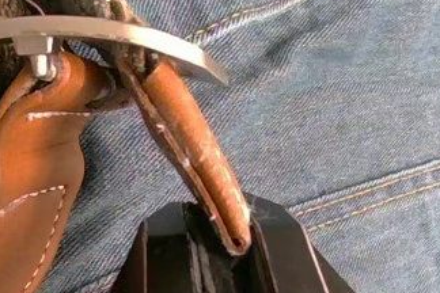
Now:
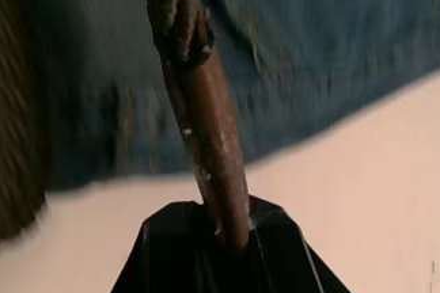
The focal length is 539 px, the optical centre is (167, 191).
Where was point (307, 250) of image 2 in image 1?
on the gripper
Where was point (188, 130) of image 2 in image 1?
on the gripper
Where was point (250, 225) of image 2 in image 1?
on the gripper
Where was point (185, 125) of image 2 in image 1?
on the gripper
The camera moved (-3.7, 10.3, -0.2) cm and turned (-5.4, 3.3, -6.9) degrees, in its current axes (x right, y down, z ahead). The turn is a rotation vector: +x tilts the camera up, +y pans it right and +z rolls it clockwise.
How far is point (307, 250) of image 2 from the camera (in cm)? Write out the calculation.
Same point in image 1: it moves with the camera, so can't triangulate
Depth ≈ 7.1 cm
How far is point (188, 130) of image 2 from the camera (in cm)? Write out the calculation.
Same point in image 1: it moves with the camera, so can't triangulate
Depth ≈ 6.6 cm
